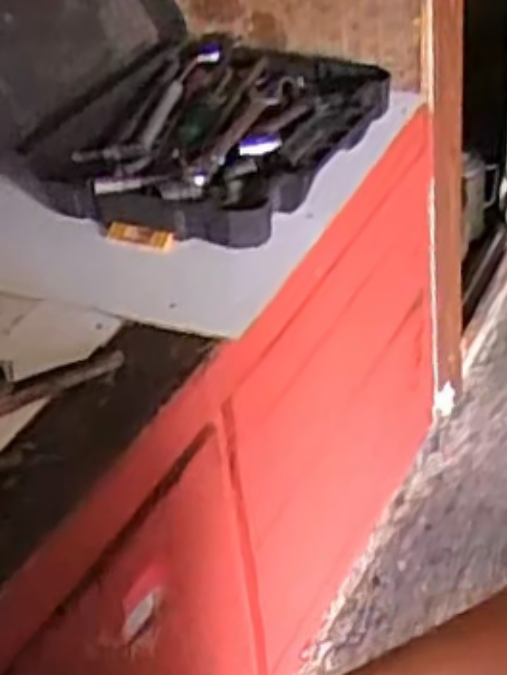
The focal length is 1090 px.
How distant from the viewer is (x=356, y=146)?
1385mm

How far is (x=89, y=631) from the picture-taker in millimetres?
1006

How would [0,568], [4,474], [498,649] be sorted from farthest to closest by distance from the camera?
[4,474] → [0,568] → [498,649]

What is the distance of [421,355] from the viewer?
1748 millimetres

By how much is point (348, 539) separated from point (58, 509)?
1.009 m

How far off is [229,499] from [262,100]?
0.557 meters

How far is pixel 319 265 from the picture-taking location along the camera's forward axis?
4.273ft

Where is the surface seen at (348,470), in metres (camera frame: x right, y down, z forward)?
(0.156, 0.220, 1.782)

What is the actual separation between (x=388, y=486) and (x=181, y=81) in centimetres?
78.8

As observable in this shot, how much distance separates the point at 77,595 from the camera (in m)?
0.979

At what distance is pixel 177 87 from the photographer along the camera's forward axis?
60.18 inches

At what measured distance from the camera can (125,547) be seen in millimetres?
1037

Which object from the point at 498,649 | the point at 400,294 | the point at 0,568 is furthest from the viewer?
the point at 400,294

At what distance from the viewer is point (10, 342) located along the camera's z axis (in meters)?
1.171

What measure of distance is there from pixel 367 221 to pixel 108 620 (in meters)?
0.658

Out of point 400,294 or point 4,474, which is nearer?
point 4,474

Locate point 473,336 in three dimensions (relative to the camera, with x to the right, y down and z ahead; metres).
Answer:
(0.414, -0.001, 2.043)

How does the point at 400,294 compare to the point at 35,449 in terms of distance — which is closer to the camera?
the point at 35,449

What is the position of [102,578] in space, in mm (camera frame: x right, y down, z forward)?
(-141, 226, 1015)

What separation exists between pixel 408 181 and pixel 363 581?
0.607 meters

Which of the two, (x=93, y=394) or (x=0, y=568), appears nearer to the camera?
(x=0, y=568)

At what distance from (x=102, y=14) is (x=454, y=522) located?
0.940 metres

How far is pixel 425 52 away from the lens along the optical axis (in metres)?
1.546
